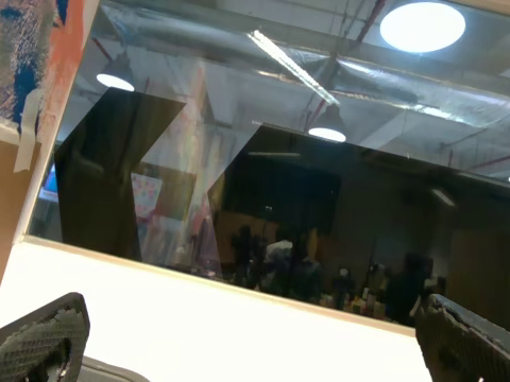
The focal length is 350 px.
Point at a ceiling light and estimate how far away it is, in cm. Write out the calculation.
Position in the image: (422, 25)
Endpoints: (380, 27), (464, 27)
Size in the image = 464 - 380 = 84 px
Physical size: about 23.1 cm
Depth = focal length * physical size / size in the image = 350 * 23.1 / 84 = 96.3 cm
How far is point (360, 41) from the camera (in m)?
0.931
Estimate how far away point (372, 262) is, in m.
0.888
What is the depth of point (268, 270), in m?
0.877
